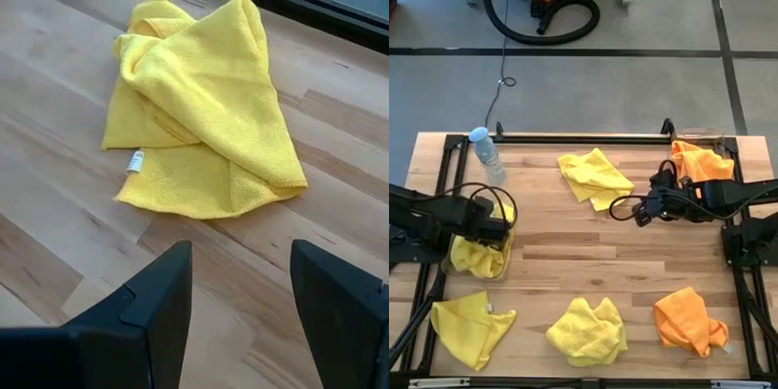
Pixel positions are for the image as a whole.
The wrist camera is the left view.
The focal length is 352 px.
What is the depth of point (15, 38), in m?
0.392
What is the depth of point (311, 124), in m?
0.314
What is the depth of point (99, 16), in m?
0.392
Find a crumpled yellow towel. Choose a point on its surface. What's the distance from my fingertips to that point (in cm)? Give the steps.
Where the fingertips would meet: at (246, 255), depth: about 10.9 cm
Crumpled yellow towel: at (201, 108), depth: about 29.1 cm
Forward = object depth - fingertip depth = 29.1 - 10.9 = 18.2 cm
Right of the fingertips: about -2.0 cm
Down from the fingertips: about -9.1 cm
Distance = sqrt(forward^2 + right^2 + down^2) = sqrt(18.2^2 + (-2.0)^2 + (-9.1)^2) = 20.4 cm
